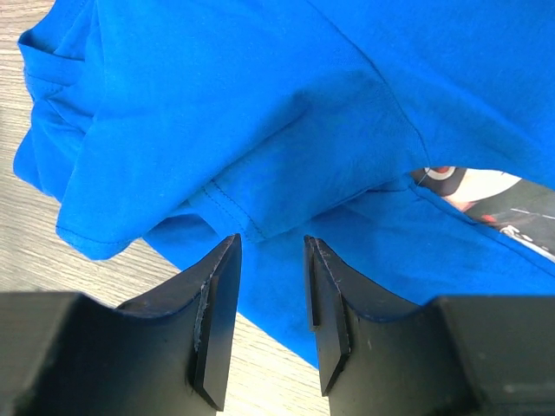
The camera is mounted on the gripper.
Q: Say which is more distant from the camera: the spot at [103, 363] or the spot at [330, 185].
A: Probably the spot at [330, 185].
Q: Depth reading at the spot at [439, 55] in centimetres?
A: Roughly 11.3 cm from the viewpoint.
Q: From the spot at [177, 61], how far is the spot at [103, 363] in centimetres?
A: Estimated: 15.4 cm.
Q: Which is closest to the camera between the spot at [326, 348] and the spot at [97, 241]?
A: The spot at [326, 348], it seems.
